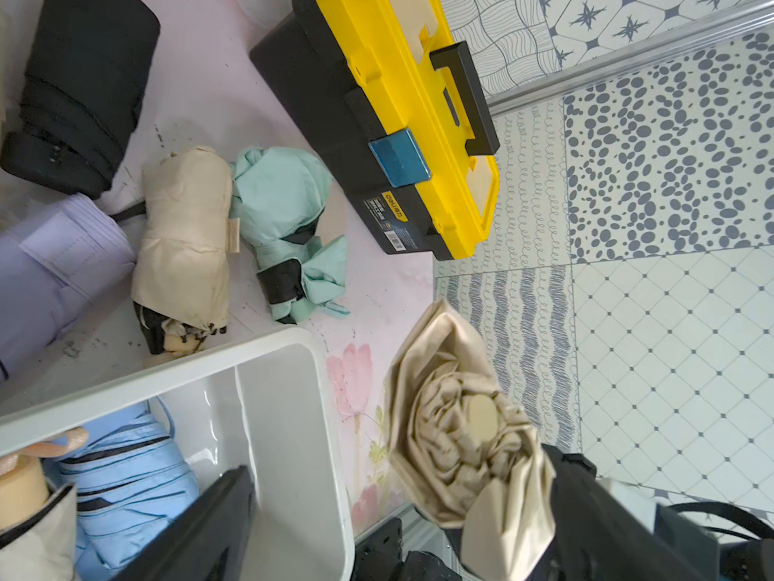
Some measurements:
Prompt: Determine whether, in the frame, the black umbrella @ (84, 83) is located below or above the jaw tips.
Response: above

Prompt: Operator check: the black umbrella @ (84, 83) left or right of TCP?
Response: left

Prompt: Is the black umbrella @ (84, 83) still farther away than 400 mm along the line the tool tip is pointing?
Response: no

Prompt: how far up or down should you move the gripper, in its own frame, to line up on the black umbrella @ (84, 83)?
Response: up by 95 mm

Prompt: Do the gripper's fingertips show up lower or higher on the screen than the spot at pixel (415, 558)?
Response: higher

